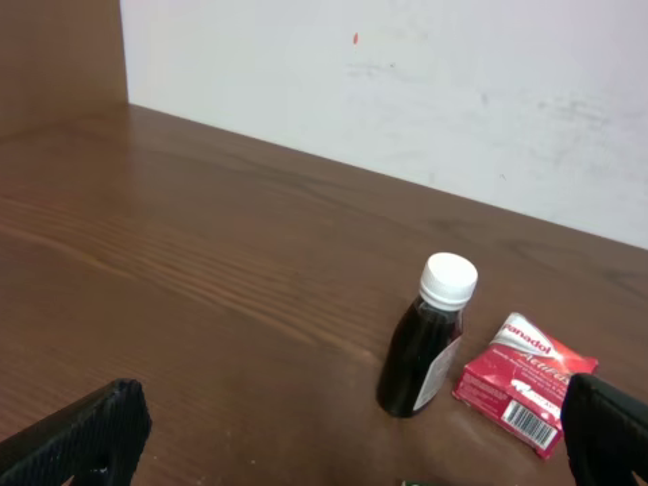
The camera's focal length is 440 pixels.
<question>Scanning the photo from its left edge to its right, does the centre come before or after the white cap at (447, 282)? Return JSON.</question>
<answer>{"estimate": "before"}</answer>
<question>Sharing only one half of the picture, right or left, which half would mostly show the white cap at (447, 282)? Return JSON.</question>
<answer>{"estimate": "right"}</answer>
